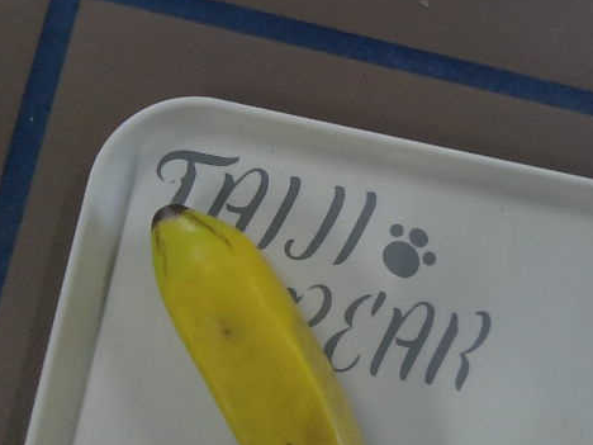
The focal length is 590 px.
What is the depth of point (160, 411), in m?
0.20
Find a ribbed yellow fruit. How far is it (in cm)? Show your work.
Position in the image: (257, 355)
Edge pixels: (205, 377), (305, 322)
Apparent size = √((305 − 205)² + (377 − 322)²) = 114 px
Real size ≈ 3.3 cm
Depth = focal length × real size ÷ apparent size = 590 × 3.3 ÷ 114 = 17.1 cm
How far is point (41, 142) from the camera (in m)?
0.20
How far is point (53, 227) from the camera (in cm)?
20.1
